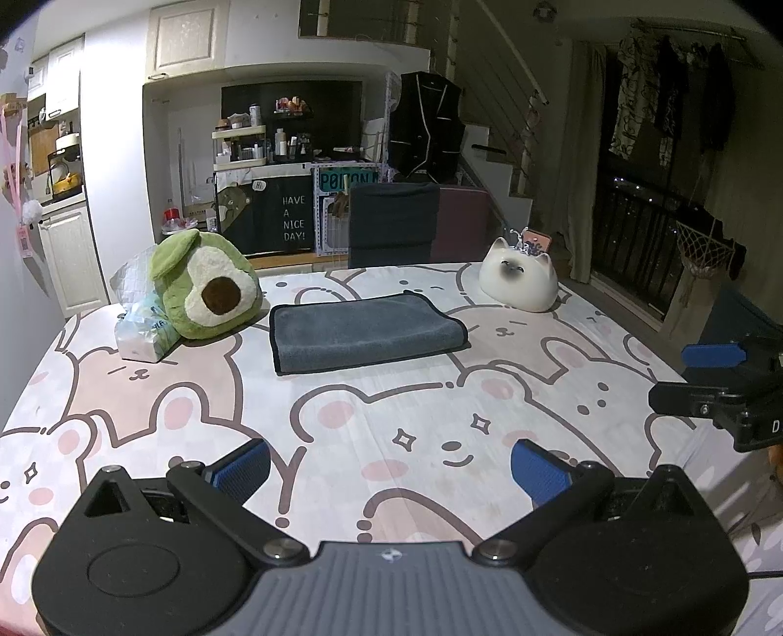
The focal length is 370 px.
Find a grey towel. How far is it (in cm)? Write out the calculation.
Location: (365, 330)
Opposite edges: (270, 342), (460, 320)
Size in pixels = sqrt((460 - 270)^2 + (342 - 320)^2) = 191 px
Actual size ≈ 30.0 cm
Distance = focal length * actual size / size in pixels = 370 * 30.0 / 191 = 58.1 cm
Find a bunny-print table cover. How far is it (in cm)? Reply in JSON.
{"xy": [392, 411], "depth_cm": 45.6}
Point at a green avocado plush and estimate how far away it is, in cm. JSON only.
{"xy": [206, 289], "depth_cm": 52.5}
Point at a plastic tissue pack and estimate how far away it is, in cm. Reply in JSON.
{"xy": [140, 330], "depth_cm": 46.9}
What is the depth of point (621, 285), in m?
2.65
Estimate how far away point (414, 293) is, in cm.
72.5
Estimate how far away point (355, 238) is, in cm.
137.6
